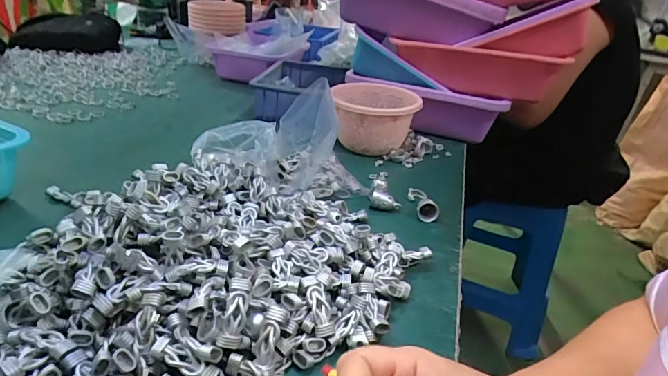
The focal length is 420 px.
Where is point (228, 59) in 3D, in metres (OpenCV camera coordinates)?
(-0.244, -0.297, 0.982)

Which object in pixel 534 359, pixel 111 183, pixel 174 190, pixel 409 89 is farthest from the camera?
pixel 534 359

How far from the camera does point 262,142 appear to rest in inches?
22.23

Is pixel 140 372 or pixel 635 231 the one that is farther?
pixel 635 231

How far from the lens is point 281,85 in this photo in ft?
2.885

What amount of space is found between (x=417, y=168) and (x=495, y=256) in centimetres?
104.2

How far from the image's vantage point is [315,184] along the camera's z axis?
0.533 meters

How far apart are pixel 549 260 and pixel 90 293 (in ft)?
3.891

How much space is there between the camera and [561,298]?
1.721 m

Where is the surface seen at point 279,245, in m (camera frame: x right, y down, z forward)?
(-0.046, 0.049, 0.358)

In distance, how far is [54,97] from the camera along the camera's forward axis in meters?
0.793

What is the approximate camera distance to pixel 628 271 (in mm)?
1676

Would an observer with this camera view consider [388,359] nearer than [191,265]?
Yes

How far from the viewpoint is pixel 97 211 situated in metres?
0.370

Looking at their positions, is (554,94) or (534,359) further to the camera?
(534,359)

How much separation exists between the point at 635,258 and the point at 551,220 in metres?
0.913

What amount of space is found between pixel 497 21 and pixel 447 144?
214 mm

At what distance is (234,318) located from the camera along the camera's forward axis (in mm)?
289

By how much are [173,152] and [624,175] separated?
1.046m

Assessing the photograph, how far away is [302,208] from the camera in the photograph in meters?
0.437

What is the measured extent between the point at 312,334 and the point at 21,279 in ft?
0.762

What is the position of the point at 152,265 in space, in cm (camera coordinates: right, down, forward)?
(-13.9, 5.9, 32.4)

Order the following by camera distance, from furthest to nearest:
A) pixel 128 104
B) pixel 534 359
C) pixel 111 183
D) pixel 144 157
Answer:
1. pixel 534 359
2. pixel 128 104
3. pixel 144 157
4. pixel 111 183
